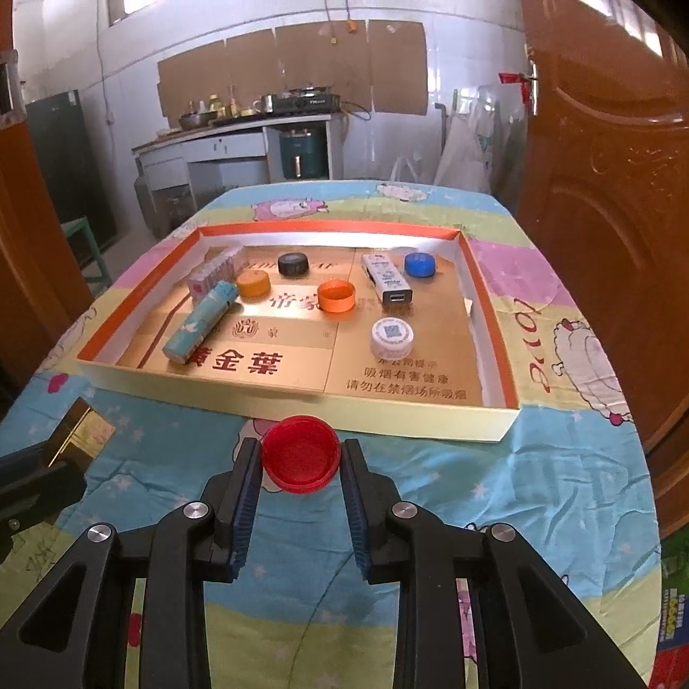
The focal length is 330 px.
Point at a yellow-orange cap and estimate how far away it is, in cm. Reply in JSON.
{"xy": [254, 283], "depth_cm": 27.3}
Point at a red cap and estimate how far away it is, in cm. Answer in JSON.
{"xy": [300, 460], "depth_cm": 12.3}
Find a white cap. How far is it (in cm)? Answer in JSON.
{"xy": [393, 337], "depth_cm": 21.0}
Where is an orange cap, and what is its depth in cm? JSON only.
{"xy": [336, 296], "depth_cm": 25.7}
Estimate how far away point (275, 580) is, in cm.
12.8
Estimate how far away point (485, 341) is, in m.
0.205
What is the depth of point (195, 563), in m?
0.065
